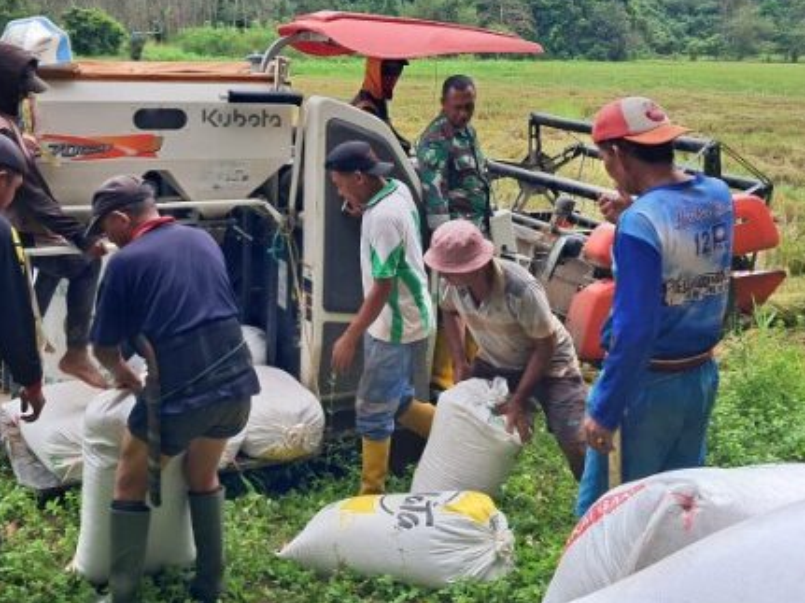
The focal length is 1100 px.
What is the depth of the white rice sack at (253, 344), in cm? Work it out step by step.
Endpoints: (252, 326), (260, 365)
Physical size ≈ 18.6 cm
Size in pixels = √((260 − 252)² + (365 − 326)²) = 40 px
Distance = focal length × physical size ÷ size in pixels = 1100 × 18.6 ÷ 40 = 511.5 cm
